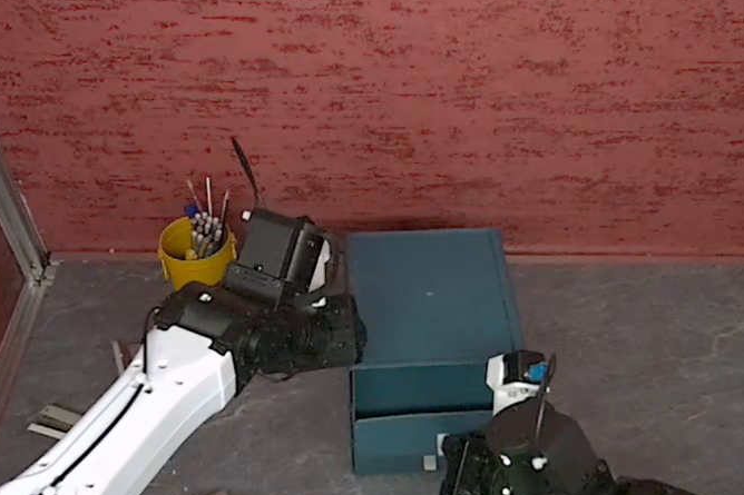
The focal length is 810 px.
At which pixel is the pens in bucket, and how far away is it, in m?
(205, 209), 1.122 m
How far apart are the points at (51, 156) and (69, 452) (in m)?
0.754
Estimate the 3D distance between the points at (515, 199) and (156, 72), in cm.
52.6
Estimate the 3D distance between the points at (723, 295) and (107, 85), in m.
0.912
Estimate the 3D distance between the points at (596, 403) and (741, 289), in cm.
32.9
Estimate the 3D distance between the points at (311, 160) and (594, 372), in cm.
49.0
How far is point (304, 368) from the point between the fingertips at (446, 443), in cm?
16.2
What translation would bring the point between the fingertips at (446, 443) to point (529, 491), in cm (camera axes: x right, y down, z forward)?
4.7, 0.9, -20.0
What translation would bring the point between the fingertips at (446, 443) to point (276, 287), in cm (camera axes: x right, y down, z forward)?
-14.7, -14.6, -16.2
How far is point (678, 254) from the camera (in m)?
1.281
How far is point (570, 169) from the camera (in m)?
1.143
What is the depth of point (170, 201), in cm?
118.1
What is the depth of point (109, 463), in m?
0.497
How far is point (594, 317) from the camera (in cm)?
117.3
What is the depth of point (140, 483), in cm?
52.6
